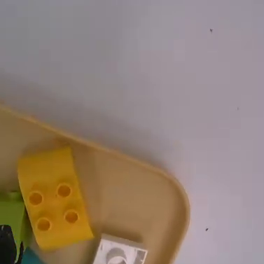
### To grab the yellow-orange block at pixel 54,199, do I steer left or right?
Left.

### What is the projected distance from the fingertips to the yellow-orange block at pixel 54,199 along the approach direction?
59 millimetres.

